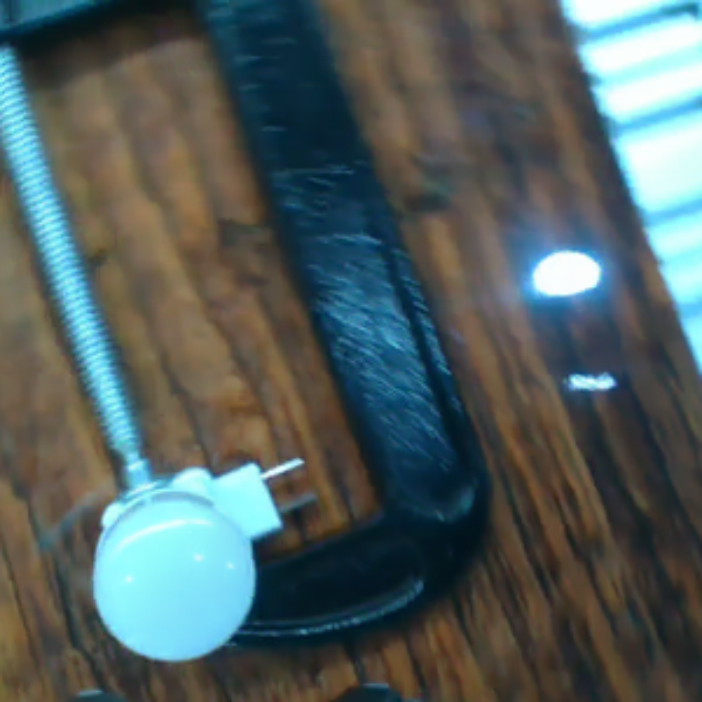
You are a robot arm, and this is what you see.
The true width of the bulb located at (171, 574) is 4.7 cm.
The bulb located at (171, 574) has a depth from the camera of 31.1 cm.
